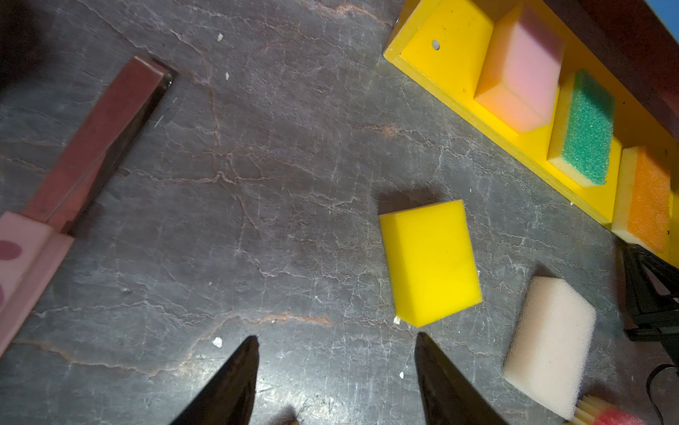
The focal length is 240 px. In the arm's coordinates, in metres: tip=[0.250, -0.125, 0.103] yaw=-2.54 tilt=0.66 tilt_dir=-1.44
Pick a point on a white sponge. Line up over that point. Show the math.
White sponge: at (552, 335)
Spot straight below the gripper: (293, 296)
Gap right in the image ≈ 0.252 m
Gap up in the image ≈ -0.049 m
Image right, in the arm's axes = (cos(yaw), sin(yaw)) = (cos(-2.54), sin(-2.54)) = (-0.824, -0.566)
Image up, in the arm's axes = (-sin(yaw), cos(yaw)) = (0.566, -0.824)
Move = gap right × image right + gap up × image up = 0.252 × (-0.824, -0.566) + (-0.049) × (0.566, -0.824) = (-0.235, -0.102) m
New position = tip + move = (0.250, -0.125) + (-0.235, -0.102) = (0.015, -0.227) m
Distance to move = √((-0.235)² + (-0.102)²) = 0.256 m
Lined up before the move (within 0.02 m)? 0.256 ≥ 0.02, so no
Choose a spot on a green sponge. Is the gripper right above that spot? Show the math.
Green sponge: at (578, 154)
Spot straight below the gripper: (293, 296)
Gap right in the image ≈ 0.310 m
Gap up in the image ≈ 0.127 m
Image right, in the arm's axes = (cos(yaw), sin(yaw)) = (cos(-2.54), sin(-2.54)) = (-0.824, -0.566)
Image up, in the arm's axes = (-sin(yaw), cos(yaw)) = (0.566, -0.824)
Move = gap right × image right + gap up × image up = 0.310 × (-0.824, -0.566) + 0.127 × (0.566, -0.824) = (-0.184, -0.280) m
New position = tip + move = (0.250, -0.125) + (-0.184, -0.280) = (0.066, -0.405) m
Distance to move = √((-0.184)² + (-0.280)²) = 0.335 m
Lined up (within 0.02 m)? 0.335 ≥ 0.02, so no
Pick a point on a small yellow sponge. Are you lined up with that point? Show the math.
Small yellow sponge: at (425, 233)
Spot straight below the gripper: (293, 296)
Gap right in the image ≈ 0.100 m
Gap up in the image ≈ 0.044 m
Image right, in the arm's axes = (cos(yaw), sin(yaw)) = (cos(-2.54), sin(-2.54)) = (-0.824, -0.566)
Image up, in the arm's axes = (-sin(yaw), cos(yaw)) = (0.566, -0.824)
Move = gap right × image right + gap up × image up = 0.100 × (-0.824, -0.566) + 0.044 × (0.566, -0.824) = (-0.057, -0.093) m
New position = tip + move = (0.250, -0.125) + (-0.057, -0.093) = (0.193, -0.218) m
Distance to move = √((-0.057)² + (-0.093)²) = 0.109 m
Lined up (within 0.02 m)? 0.109 ≥ 0.02, so no
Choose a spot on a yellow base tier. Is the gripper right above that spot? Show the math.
Yellow base tier: at (456, 22)
Spot straight below the gripper: (293, 296)
Gap right in the image ≈ 0.164 m
Gap up in the image ≈ 0.250 m
Image right, in the arm's axes = (cos(yaw), sin(yaw)) = (cos(-2.54), sin(-2.54)) = (-0.824, -0.566)
Image up, in the arm's axes = (-sin(yaw), cos(yaw)) = (0.566, -0.824)
Move = gap right × image right + gap up × image up = 0.164 × (-0.824, -0.566) + 0.250 × (0.566, -0.824) = (0.006, -0.299) m
New position = tip + move = (0.250, -0.125) + (0.006, -0.299) = (0.256, -0.424) m
Distance to move = √(0.006² + (-0.299)²) = 0.299 m
Lined up (within 0.02 m)? 0.299 ≥ 0.02, so no
